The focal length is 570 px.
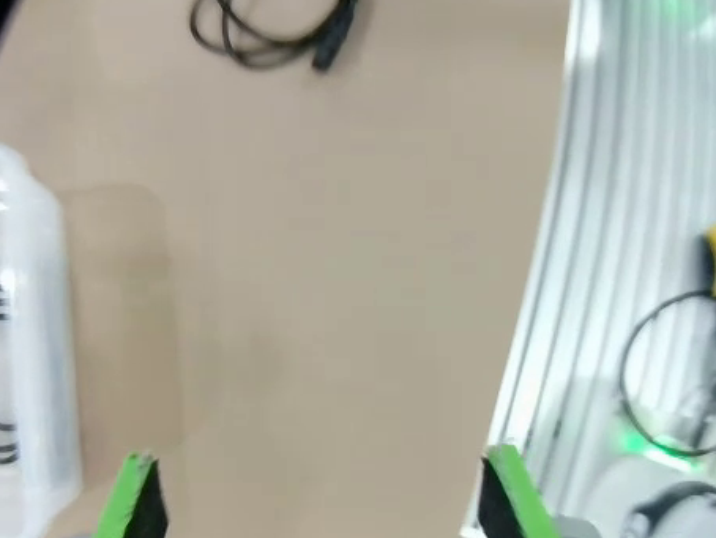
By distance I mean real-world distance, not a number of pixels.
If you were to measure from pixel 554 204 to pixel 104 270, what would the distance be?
47.9 centimetres

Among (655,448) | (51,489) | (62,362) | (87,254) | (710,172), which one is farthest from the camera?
(710,172)

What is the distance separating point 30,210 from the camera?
0.404 metres

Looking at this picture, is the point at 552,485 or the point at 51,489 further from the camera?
the point at 552,485

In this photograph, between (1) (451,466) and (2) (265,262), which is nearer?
(1) (451,466)

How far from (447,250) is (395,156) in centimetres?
9.2

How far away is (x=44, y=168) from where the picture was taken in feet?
1.659

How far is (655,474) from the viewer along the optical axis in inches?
19.99

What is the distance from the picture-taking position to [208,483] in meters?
0.459

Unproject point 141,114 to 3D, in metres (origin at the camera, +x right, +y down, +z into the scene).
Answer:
(-0.205, -0.151, 0.508)

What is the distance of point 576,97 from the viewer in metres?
0.641

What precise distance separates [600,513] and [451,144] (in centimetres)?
42.0

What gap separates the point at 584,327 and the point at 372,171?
30.6 centimetres

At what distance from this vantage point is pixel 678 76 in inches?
25.38

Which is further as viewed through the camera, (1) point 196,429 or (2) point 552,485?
(2) point 552,485

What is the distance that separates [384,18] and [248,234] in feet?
0.797

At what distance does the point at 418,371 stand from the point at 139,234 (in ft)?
0.902

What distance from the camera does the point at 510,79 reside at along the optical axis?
497 millimetres

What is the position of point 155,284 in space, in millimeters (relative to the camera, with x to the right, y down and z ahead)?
(-179, 12, 484)

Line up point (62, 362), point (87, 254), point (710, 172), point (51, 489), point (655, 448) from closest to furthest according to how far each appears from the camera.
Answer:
point (51, 489) → point (62, 362) → point (87, 254) → point (655, 448) → point (710, 172)

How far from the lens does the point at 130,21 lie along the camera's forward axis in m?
0.525

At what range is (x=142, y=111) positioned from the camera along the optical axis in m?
0.508

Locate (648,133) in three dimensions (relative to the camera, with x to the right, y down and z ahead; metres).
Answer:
(0.360, -0.173, 0.634)
